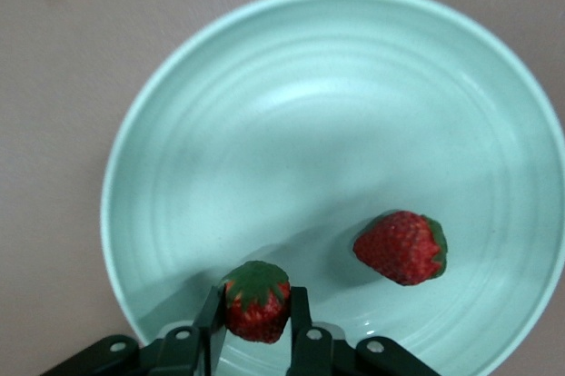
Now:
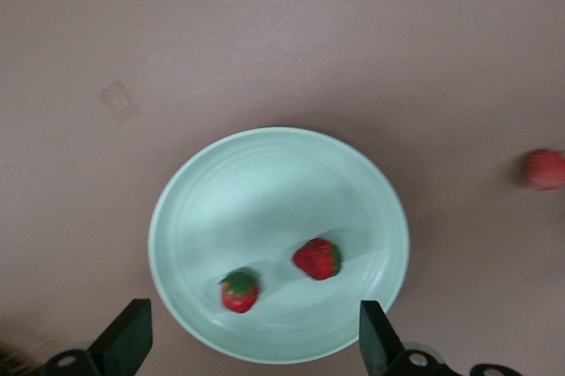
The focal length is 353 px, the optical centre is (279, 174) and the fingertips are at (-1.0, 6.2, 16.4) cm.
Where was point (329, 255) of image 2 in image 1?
[429, 240]
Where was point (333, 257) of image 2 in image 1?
[437, 243]
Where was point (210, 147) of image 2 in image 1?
[215, 27]
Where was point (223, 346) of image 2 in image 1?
out of view
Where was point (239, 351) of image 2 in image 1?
out of view
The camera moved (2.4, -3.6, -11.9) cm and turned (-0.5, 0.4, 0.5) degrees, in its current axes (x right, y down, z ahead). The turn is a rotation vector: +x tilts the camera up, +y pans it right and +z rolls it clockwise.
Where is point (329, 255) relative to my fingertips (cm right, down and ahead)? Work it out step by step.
Same point in image 1: (429, 240)
Lens distortion: small
With the camera's turn undone = (429, 240) rotated by (0.5, -0.4, -0.5) degrees = (426, 235)
Disparity in x = 426 − 329 = 97 px
Pixels from centre = 426 − 279 = 147 px
Depth = (focal length × move right − pixels from centre × move ahead) / disparity = (353 × 2.4 − 147 × (-11.9)) / 97 = (847.2 − (-1749.3)) / 97 = 2596.5 / 97 = 26.8 cm
Right of the camera = (x − centre x) × depth / focal length = (329 − 279) × 26.8 / 353 = 3.8 cm
Down from the camera = (y − centre y) × depth / focal length = (255 − 174) × 26.8 / 353 = 6.1 cm
From the fingertips = (right, down, depth) − fingertips = (3.8, 6.1, 26.8) − (-1.0, 6.2, 16.4) = (4.8, -0.1, 10.4) cm
If I closed now, would that point be between the fingertips? no
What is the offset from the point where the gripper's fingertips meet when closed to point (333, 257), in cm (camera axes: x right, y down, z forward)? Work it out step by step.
Same point in image 1: (437, 243)
Lens distortion: small
With the camera's turn undone = (437, 243) rotated by (0.5, -0.4, -0.5) degrees = (434, 238)
Disparity in x = 434 − 333 = 101 px
Pixels from centre = 434 − 279 = 155 px
Depth = (focal length × move right − pixels from centre × move ahead) / disparity = (353 × 2.4 − 155 × (-11.9)) / 101 = (847.2 − (-1844.5)) / 101 = 2691.7 / 101 = 26.7 cm
Right of the camera = (x − centre x) × depth / focal length = (333 − 279) × 26.7 / 353 = 4.1 cm
Down from the camera = (y − centre y) × depth / focal length = (257 − 174) × 26.7 / 353 = 6.3 cm
From the fingertips = (right, down, depth) − fingertips = (4.1, 6.3, 26.7) − (-1.0, 6.2, 16.4) = (5.1, 0.1, 10.3) cm
If I closed now, would that point be between the fingertips? no
